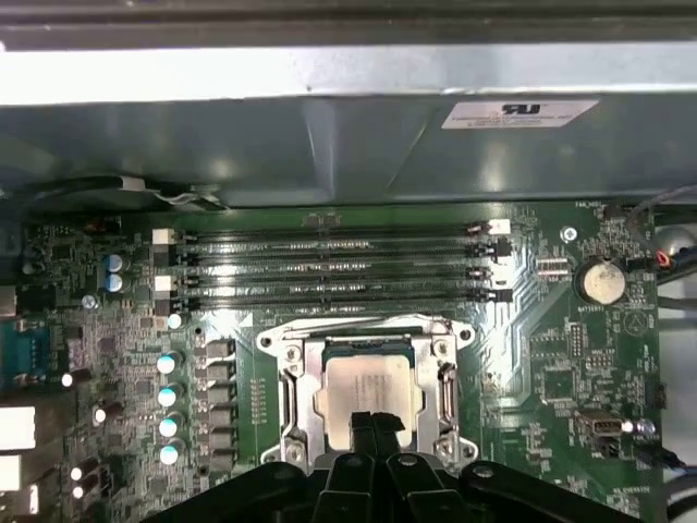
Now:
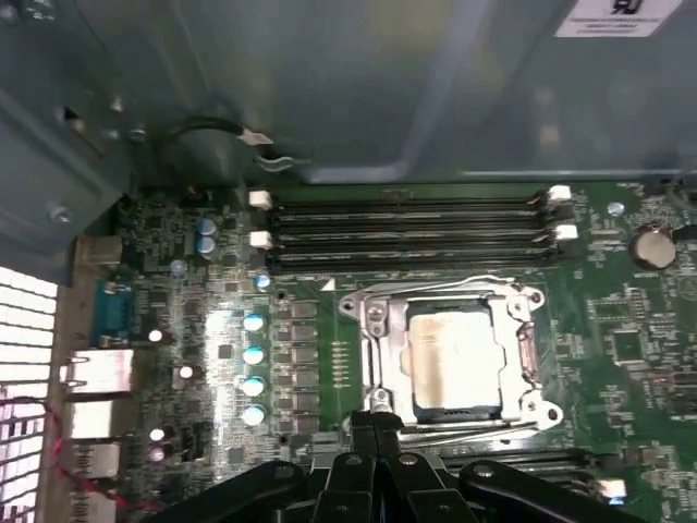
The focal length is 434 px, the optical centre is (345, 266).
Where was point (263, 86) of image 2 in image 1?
[117, 158]
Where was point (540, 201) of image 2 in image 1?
[480, 231]
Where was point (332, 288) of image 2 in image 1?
[250, 323]
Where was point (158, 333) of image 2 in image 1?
[69, 378]
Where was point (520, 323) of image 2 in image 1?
[443, 364]
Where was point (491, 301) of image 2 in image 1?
[415, 341]
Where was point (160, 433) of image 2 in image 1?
[79, 472]
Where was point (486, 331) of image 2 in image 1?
[405, 373]
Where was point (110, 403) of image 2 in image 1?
[19, 456]
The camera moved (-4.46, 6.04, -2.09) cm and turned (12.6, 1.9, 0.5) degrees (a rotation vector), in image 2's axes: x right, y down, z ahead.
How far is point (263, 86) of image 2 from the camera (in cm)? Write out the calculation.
Same point in image 1: (117, 158)
Lens distortion: small
Corrected for the turn = (117, 158) rotated by (-12.6, -1.9, -0.5) degrees = (105, 257)
Shift in y = 257 - 86 = 171 px
Pixels from centre = 257 - 266 = -9 px
Depth = (focal length * move down - pixels from centre * move ahead) / shift = (434 * 6.04 - (-9) * (-2.09)) / 171 = (2621.36 - 18.81) / 171 = 2602.55 / 171 = 15.2 cm
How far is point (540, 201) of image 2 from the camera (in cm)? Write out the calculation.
Same point in image 1: (480, 231)
Lens distortion: small
Corrected for the turn = (480, 231) rotated by (-12.6, -1.9, -0.5) degrees = (465, 326)
Shift in y = 326 - 201 = 125 px
Pixels from centre = 326 - 266 = 60 px
Depth = (focal length * move down - pixels from centre * move ahead) / shift = (434 * 6.04 - 60 * (-2.09)) / 125 = (2621.36 - (-125.4)) / 125 = 2746.76 / 125 = 22.0 cm
